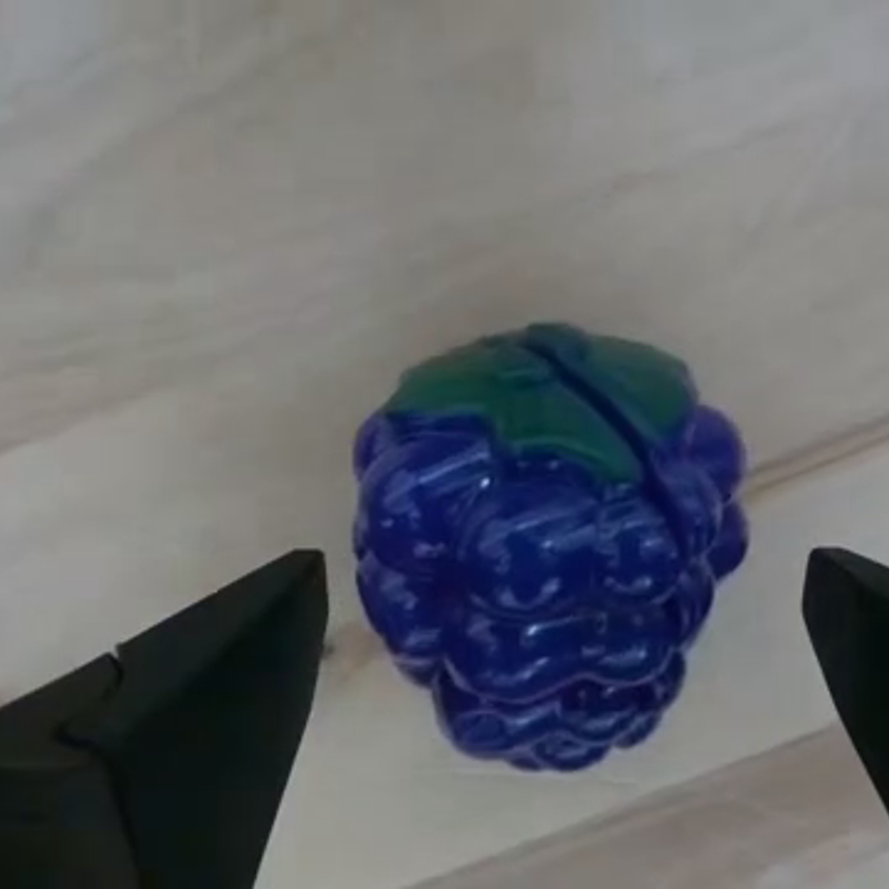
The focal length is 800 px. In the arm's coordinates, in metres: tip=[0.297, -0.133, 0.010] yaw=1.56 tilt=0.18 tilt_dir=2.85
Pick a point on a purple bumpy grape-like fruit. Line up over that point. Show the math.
Purple bumpy grape-like fruit: at (551, 522)
Where the gripper would land: (574, 590)
Gap right in the image ≈ -0.006 m
Gap up in the image ≈ 0.017 m
Image right, in the arm's axes = (cos(yaw), sin(yaw)) = (cos(1.56), sin(1.56)) = (0.011, 1.000)
Image up, in the arm's axes = (-sin(yaw), cos(yaw)) = (-1.000, 0.011)
Move = gap right × image right + gap up × image up = -0.006 × (0.011, 1.000) + 0.017 × (-1.000, 0.011) = (-0.017, -0.006) m
New position = tip + move = (0.297, -0.133) + (-0.017, -0.006) = (0.280, -0.139) m
Length of the move = √((-0.017)² + (-0.006)²) = 0.018 m
Lined up before moving (within 0.02 m)? 0.018 < 0.02, so yes
